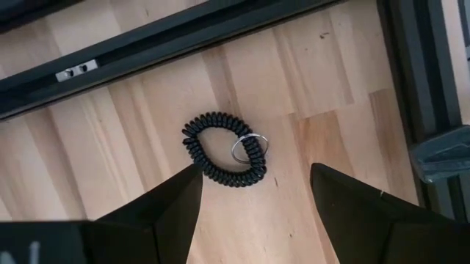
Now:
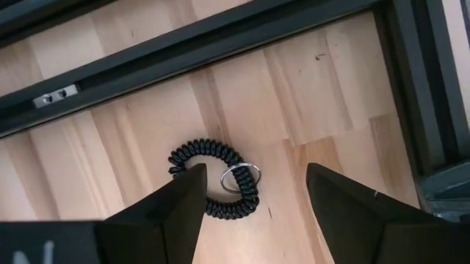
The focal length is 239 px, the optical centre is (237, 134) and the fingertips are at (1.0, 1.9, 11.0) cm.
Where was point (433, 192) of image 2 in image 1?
[424, 156]
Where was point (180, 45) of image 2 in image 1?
[194, 22]
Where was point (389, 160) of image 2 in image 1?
[386, 130]
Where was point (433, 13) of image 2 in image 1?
out of view
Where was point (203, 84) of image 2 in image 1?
[215, 61]
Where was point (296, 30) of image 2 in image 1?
[301, 9]
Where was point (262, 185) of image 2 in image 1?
[269, 155]
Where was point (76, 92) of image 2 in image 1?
[96, 66]
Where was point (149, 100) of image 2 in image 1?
[163, 76]
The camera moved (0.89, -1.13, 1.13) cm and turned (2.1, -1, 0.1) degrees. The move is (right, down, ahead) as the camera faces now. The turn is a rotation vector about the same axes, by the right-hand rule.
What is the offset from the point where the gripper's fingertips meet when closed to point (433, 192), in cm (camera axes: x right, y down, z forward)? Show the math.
Same point in image 1: (424, 156)
Lens distortion: small
With the camera's turn undone = (424, 156) rotated by (-2.1, 1, -0.1) degrees = (432, 165)
Parallax in y = 165 - 192 = -27 px
Pixels from centre = 165 - 134 = 31 px
Depth = (focal length * move down - pixels from centre * move ahead) / parallax = (239 * (-1.13) - 31 * 1.13) / (-27) = (-270.07 - 35.03) / (-27) = -305.1 / (-27) = 11.3 cm
Right of the camera = (x - centre x) * depth / focal length = (433 - 237) * 11.3 / 239 = 9.3 cm
Down from the camera = (y - centre y) * depth / focal length = (192 - 134) * 11.3 / 239 = 2.7 cm
From the fingertips = (right, down, depth) - fingertips = (9.3, 2.7, 11.3) - (1.0, 1.9, 11.0) = (8.3, 0.8, 0.3) cm
Would the fingertips close on that exact spot? no
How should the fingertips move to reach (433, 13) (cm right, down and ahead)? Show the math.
Same point in image 1: out of view, so can't triangulate
Depth by eye ≈ 10.9 cm
Right of the camera ≈ 9.1 cm
Down from the camera ≈ -5.6 cm
From the fingertips = (right, down, depth) - fingertips = (9.1, -5.6, 10.9) - (1.0, 1.9, 11.0) = (8.1, -7.5, -0.1) cm
Would the fingertips close on that exact spot? no
